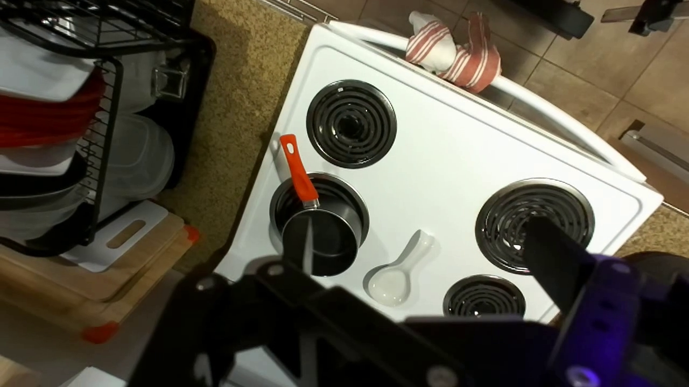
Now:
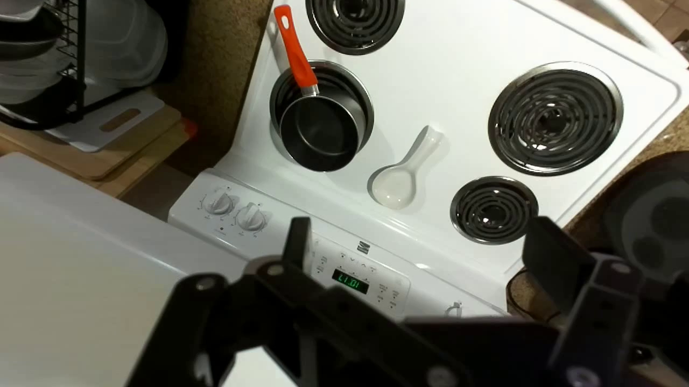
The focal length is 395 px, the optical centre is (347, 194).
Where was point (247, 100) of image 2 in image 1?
[248, 205]
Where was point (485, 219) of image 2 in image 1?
[476, 313]
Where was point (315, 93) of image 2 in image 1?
[316, 207]
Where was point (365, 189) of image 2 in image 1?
[361, 287]
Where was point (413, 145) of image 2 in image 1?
[406, 246]
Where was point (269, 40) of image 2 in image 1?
[271, 154]
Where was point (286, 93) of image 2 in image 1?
[286, 200]
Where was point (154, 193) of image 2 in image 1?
[159, 302]
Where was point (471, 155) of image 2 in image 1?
[460, 255]
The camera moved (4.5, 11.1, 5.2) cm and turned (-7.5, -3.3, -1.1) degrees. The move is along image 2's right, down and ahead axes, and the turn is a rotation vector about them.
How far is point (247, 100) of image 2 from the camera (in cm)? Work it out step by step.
In image 1: (248, 205)
Lens distortion: small
Corrected for the turn = (248, 205) rotated by (7.5, 3.3, 1.1) degrees = (272, 152)
Disparity in y = 152 − 100 = 52 px
Pixels from centre = 152 − 194 = -42 px
Depth = (focal length × move down − pixels from centre × move ahead) ÷ disparity = (395 × 11.1 − (-42) × 5.2) ÷ 52 = (4384.5 − (-218.4)) ÷ 52 = 4602.9 ÷ 52 = 88.5 cm
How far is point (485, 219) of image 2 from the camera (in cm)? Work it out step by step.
In image 1: (476, 313)
Lens distortion: small
Corrected for the turn = (476, 313) rotated by (7.5, 3.3, 1.1) degrees = (495, 263)
Disparity in y = 263 − 219 = 44 px
Pixels from centre = 263 − 194 = 69 px
Depth = (focal length × move down − pixels from centre × move ahead) ÷ disparity = (395 × 11.1 − 69 × 5.2) ÷ 44 = (4384.5 − 358.8) ÷ 44 = 4025.7 ÷ 44 = 91.5 cm
